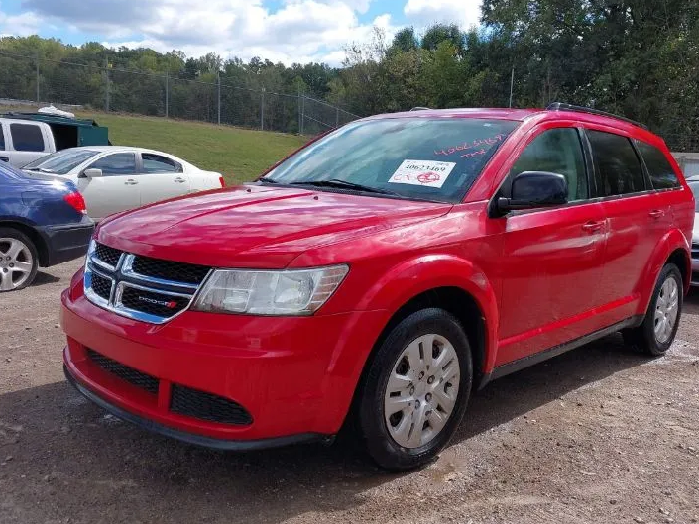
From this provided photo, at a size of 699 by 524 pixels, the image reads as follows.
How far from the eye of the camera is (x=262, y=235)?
287 centimetres

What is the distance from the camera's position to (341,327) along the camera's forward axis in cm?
278

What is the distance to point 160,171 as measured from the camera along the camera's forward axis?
1102 cm

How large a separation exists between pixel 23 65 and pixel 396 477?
98.9 feet

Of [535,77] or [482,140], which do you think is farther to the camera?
[535,77]

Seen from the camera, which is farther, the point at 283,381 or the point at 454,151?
the point at 454,151

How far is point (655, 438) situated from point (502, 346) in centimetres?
104

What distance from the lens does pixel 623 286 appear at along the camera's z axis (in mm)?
4638

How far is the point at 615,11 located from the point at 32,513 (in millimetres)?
35522

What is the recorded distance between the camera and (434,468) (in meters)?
3.34

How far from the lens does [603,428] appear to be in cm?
391

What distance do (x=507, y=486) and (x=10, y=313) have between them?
4498 millimetres

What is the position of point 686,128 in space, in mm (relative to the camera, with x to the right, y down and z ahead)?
(15342, -6094, 31058)

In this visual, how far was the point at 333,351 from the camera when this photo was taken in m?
2.77

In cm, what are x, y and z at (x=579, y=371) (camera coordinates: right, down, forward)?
(166, 79, 497)

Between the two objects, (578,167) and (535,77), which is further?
(535,77)

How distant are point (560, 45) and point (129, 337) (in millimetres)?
34696

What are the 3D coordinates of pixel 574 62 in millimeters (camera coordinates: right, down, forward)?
(10986, -9729, 33253)

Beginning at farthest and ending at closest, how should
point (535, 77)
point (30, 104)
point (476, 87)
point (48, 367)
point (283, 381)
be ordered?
1. point (476, 87)
2. point (535, 77)
3. point (30, 104)
4. point (48, 367)
5. point (283, 381)

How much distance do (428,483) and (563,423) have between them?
1182 mm

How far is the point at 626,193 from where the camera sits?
4657 millimetres

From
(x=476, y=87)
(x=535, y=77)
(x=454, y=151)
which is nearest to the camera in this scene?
(x=454, y=151)

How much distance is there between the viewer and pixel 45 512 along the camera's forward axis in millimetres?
2807
